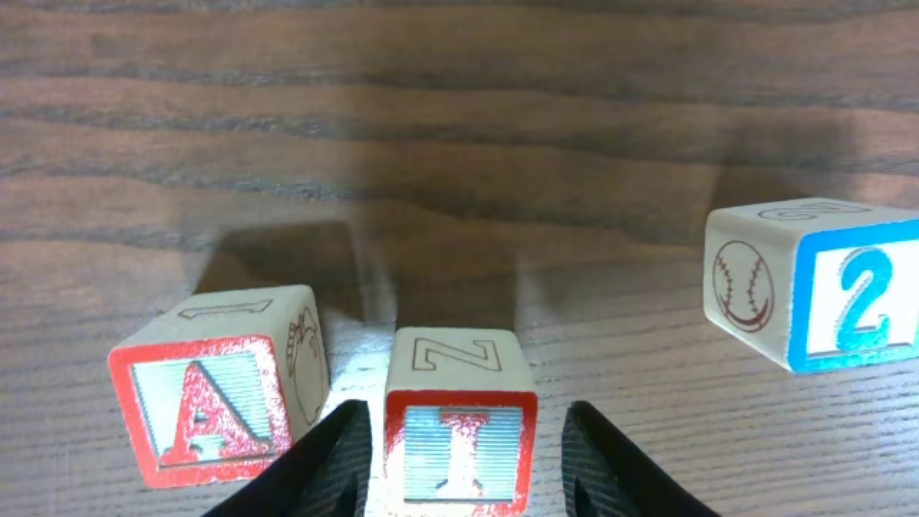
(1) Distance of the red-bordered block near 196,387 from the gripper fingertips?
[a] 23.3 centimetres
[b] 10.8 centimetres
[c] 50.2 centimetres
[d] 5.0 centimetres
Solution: d
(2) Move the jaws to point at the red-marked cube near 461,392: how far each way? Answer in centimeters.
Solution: Right: 0.1 centimetres; up: 1.1 centimetres.
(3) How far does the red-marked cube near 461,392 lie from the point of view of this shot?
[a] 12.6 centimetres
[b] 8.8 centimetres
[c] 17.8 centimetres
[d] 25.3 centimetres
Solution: b
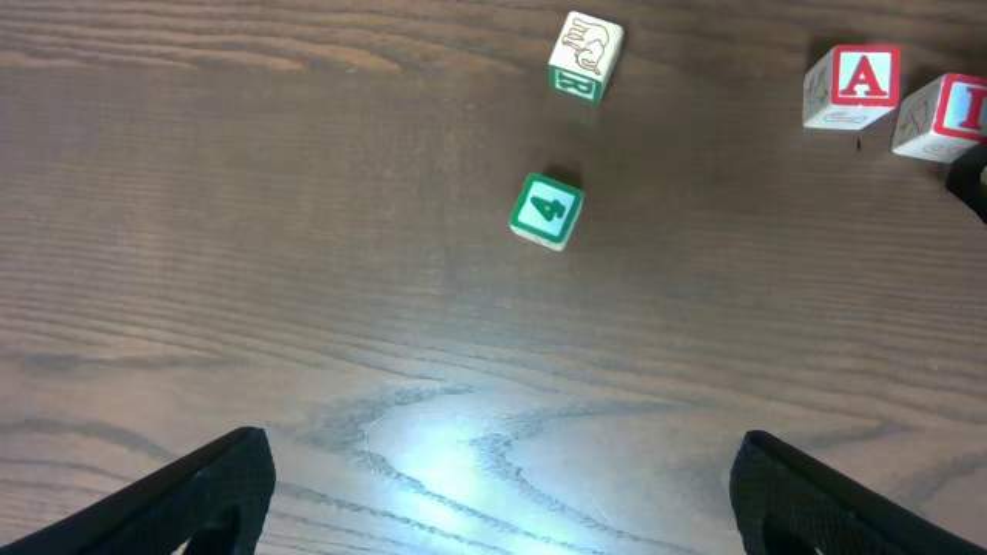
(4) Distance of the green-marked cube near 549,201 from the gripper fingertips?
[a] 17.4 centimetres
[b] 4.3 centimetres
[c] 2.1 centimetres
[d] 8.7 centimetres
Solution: a
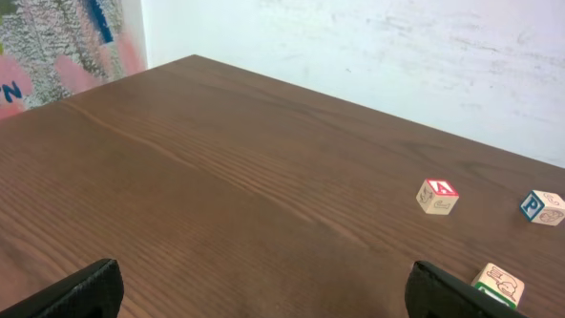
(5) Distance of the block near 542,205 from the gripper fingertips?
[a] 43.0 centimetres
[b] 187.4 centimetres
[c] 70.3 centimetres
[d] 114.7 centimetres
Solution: a
